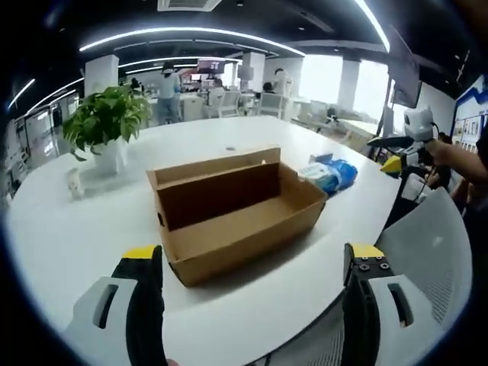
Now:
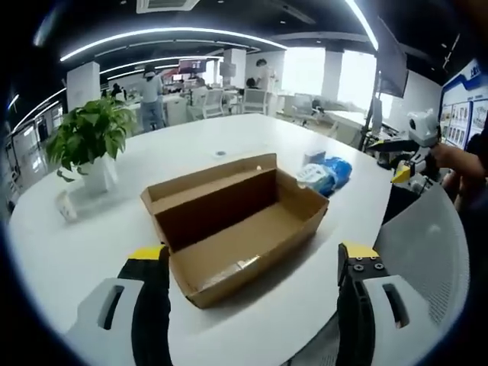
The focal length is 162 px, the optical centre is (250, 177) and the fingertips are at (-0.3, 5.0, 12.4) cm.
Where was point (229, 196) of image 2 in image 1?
[230, 183]
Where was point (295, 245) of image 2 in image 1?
[289, 235]
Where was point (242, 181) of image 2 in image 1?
[244, 170]
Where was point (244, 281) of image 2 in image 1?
[233, 262]
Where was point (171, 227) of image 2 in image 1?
[171, 205]
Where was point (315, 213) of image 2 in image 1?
[310, 204]
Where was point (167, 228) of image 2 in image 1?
[166, 204]
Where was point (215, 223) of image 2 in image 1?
[214, 208]
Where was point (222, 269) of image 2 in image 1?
[211, 247]
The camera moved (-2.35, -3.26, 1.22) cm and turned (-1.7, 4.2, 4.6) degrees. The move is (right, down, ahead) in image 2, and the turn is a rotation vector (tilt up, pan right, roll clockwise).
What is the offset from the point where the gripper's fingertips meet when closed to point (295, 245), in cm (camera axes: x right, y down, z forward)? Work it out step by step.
In image 1: (289, 235)
Lens distortion: too large to triangulate
Depth ~ 27.5 cm
Right of the camera ~ 8.4 cm
Down from the camera ~ 12.8 cm
Offset = (right, down, depth) - fingertips = (8.4, 12.8, 27.5) - (-0.3, 5.0, 12.4) = (8.7, 7.8, 15.1) cm
Is that point where the fingertips would close? no
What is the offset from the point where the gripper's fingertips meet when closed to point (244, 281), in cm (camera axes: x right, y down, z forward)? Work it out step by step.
In image 1: (233, 262)
Lens distortion: too large to triangulate
Depth ~ 21.4 cm
Right of the camera ~ -1.0 cm
Down from the camera ~ 16.2 cm
Offset = (right, down, depth) - fingertips = (-1.0, 16.2, 21.4) - (-0.3, 5.0, 12.4) = (-0.7, 11.2, 9.0) cm
Is that point where the fingertips would close? no
